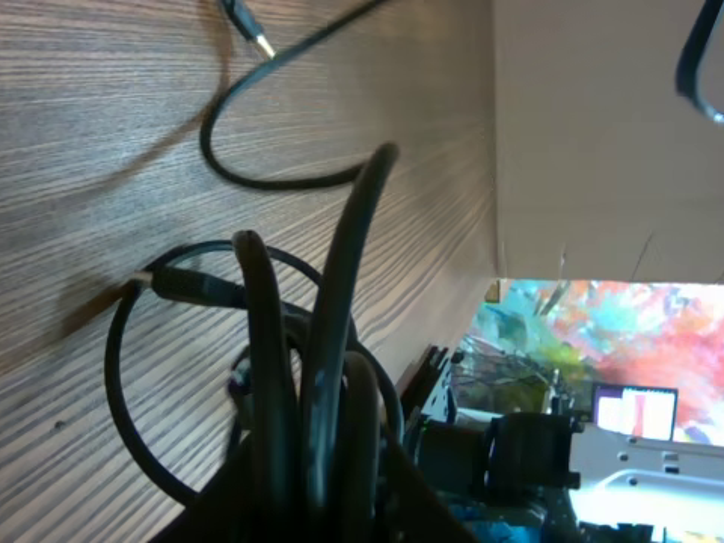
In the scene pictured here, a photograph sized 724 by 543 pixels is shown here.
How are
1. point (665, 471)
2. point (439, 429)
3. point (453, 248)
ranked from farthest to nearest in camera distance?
1. point (453, 248)
2. point (439, 429)
3. point (665, 471)

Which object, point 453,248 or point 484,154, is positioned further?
point 484,154

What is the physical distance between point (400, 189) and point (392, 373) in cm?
17.9

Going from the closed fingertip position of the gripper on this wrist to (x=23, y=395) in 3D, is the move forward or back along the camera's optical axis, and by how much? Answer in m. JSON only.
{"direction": "forward", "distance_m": 0.069}

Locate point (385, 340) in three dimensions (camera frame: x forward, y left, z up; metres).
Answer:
(0.460, -0.021, -0.064)

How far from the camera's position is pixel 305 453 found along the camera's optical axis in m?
0.075

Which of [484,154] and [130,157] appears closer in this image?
[130,157]

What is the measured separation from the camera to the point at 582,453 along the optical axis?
0.398 m

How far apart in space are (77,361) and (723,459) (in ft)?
1.364

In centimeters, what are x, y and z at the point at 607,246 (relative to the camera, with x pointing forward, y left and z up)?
(84.3, -40.8, 4.2)

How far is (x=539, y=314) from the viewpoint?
2274 mm

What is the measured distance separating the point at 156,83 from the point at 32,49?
0.054 m

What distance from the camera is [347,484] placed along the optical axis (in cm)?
7.6

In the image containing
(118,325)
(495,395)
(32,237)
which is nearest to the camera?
(32,237)

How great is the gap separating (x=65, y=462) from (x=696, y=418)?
8.063 ft

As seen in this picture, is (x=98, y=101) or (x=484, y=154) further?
(x=484, y=154)

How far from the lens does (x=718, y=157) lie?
0.740 metres

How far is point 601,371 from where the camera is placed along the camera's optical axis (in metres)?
2.200

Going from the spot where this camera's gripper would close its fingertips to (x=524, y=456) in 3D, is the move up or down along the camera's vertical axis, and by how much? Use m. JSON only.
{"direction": "down", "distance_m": 0.119}

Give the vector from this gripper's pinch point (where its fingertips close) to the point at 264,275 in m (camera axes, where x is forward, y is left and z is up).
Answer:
(-0.007, 0.010, 0.033)

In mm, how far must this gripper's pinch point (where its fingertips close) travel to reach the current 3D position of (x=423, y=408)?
413

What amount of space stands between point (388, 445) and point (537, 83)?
850mm

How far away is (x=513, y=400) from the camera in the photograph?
2.342m

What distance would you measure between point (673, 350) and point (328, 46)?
7.225 feet

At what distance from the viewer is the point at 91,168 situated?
7.18 inches

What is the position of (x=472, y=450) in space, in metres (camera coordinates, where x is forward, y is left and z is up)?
(0.444, -0.098, -0.160)

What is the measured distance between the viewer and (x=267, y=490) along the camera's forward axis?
2.77 inches
